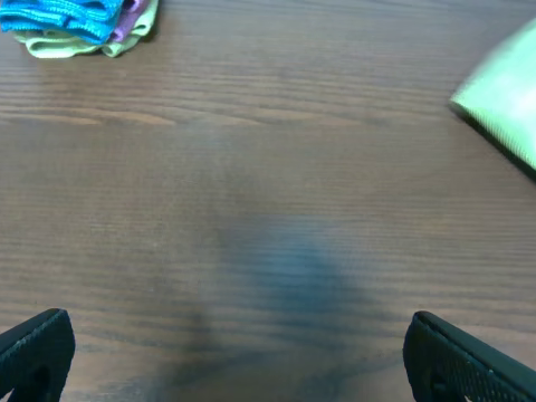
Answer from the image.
TCP lateral offset to the lime-green cloth at <525, 94>: right 0.22 m
gripper advance to level with the lime-green cloth at <525, 94>: 0.21 m
